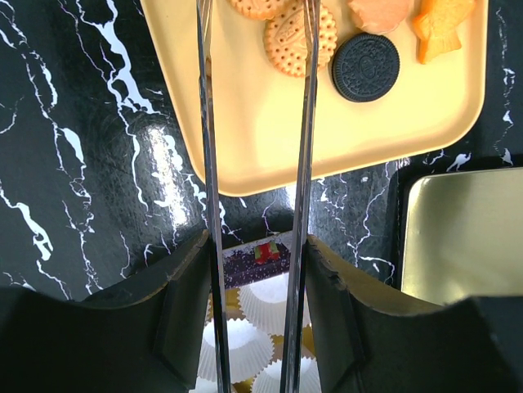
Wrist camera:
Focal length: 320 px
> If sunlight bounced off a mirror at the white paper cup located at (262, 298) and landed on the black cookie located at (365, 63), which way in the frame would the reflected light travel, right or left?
Right
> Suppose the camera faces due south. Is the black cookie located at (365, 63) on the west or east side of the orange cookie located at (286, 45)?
West
